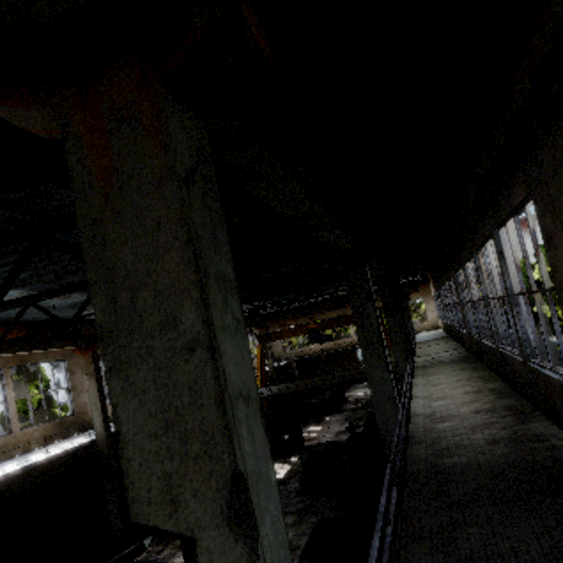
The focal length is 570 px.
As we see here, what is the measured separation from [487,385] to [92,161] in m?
14.5

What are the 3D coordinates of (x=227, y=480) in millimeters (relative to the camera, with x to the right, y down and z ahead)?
(-203, 753, 2149)

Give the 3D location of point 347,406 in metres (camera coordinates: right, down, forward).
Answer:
(5.39, 10.09, 45.65)

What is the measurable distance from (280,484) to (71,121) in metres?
25.1

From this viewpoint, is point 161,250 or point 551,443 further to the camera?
point 551,443

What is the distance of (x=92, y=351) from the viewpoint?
2358 cm

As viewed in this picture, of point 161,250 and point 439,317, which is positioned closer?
point 161,250

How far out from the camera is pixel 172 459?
221 cm

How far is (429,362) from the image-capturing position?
24.8m

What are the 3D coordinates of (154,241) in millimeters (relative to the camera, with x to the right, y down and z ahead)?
(-501, -158, 2269)

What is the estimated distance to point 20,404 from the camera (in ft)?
156

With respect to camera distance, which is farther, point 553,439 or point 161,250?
point 553,439

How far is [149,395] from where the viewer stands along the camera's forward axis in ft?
7.36

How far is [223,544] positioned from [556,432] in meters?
8.17

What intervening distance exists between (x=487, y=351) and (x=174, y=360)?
1653cm

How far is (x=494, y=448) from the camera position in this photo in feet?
28.4

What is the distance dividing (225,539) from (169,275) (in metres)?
1.03

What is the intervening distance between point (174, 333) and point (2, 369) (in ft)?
77.0

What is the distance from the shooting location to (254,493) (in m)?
2.26

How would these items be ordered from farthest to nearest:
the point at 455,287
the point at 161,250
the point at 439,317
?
the point at 439,317 → the point at 455,287 → the point at 161,250

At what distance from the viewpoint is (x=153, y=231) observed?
2.27m

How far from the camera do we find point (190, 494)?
7.16 feet

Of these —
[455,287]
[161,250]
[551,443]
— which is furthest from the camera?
[455,287]
